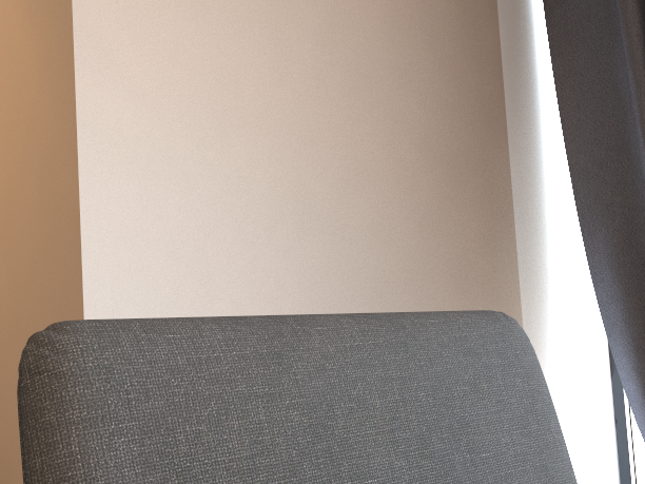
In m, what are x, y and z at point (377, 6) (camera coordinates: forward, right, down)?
(2.39, 0.14, -0.60)

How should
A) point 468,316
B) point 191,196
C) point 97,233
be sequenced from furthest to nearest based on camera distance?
point 191,196 → point 97,233 → point 468,316

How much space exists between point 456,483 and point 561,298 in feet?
7.61

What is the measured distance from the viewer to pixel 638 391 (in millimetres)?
2683

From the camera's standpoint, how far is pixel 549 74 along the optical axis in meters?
2.91

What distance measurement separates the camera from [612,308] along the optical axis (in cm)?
276

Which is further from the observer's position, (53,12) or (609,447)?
(609,447)

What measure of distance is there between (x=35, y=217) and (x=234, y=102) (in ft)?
1.50

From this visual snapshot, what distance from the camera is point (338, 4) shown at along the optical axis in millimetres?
2292

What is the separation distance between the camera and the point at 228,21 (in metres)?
2.05

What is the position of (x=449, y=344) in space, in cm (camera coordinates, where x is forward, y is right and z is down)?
(61, 8, 7)

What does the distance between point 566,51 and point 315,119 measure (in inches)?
43.7

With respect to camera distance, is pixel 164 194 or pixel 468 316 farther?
pixel 164 194

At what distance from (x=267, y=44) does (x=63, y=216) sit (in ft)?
1.99

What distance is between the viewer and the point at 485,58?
2.68 metres

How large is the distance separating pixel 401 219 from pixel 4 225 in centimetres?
89

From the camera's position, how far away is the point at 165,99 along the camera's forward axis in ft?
6.30

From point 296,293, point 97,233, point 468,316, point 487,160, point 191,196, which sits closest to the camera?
point 468,316

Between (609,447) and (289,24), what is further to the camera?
(609,447)

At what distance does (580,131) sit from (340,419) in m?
2.50

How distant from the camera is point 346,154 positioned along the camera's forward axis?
224 cm

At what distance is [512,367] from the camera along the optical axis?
64 cm

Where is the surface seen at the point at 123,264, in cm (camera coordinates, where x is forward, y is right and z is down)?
(181, -36, 4)
